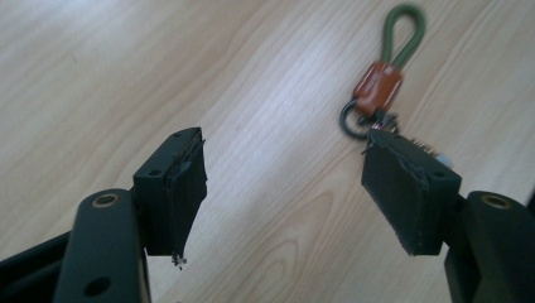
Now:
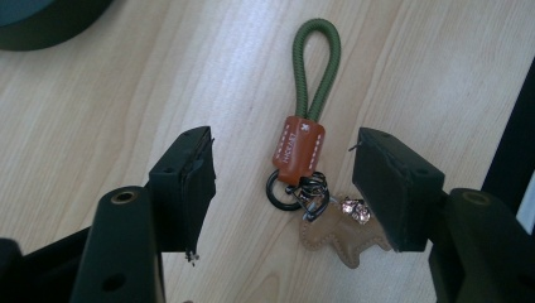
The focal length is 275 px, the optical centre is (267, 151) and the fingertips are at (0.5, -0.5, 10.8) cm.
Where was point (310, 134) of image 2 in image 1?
[391, 78]
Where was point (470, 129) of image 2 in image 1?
out of view
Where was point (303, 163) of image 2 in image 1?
[381, 97]
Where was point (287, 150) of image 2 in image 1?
[368, 84]
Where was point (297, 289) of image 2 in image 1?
[348, 214]
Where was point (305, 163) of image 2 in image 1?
[384, 98]
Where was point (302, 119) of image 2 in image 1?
[386, 65]
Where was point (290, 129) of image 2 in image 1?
[375, 69]
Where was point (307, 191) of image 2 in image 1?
[378, 124]
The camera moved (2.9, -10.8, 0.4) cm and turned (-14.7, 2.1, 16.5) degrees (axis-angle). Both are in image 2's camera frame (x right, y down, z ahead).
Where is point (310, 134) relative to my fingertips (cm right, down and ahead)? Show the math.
In image 1: (391, 78)
Lens distortion: small
Without the rotation = (391, 78) rotated by (14.7, -2.1, -16.5) degrees = (355, -39)
Disparity in y = -39 - 134 = -173 px
Pixels from centre = -39 - 151 = -190 px
Depth = (focal length * move down - pixels from centre * move ahead) / disparity = (275 * (-10.8) - (-190) * 0.4) / (-173) = (-2970 - (-76)) / (-173) = -2894 / (-173) = 16.7 cm
Right of the camera = (x - centre x) * depth / focal length = (310 - 267) * 16.7 / 275 = 2.6 cm
Down from the camera = (y - centre y) * depth / focal length = (134 - 151) * 16.7 / 275 = -1.0 cm
From the fingertips = (right, down, depth) - fingertips = (2.6, -1.0, 16.7) - (0.5, -0.5, 10.8) = (2.1, -0.5, 5.9) cm
Would the fingertips close on that exact spot? no
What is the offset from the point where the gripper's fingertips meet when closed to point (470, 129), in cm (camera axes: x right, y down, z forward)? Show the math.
In image 1: out of view, so can't triangulate
Depth ≈ 17.3 cm
Right of the camera = (x - centre x) * depth / focal length = (470 - 267) * 17.3 / 275 = 12.8 cm
Down from the camera = (y - centre y) * depth / focal length = (129 - 151) * 17.3 / 275 = -1.4 cm
From the fingertips = (right, down, depth) - fingertips = (12.8, -1.4, 17.3) - (0.5, -0.5, 10.8) = (12.3, -0.9, 6.5) cm
Would the fingertips close on that exact spot? no
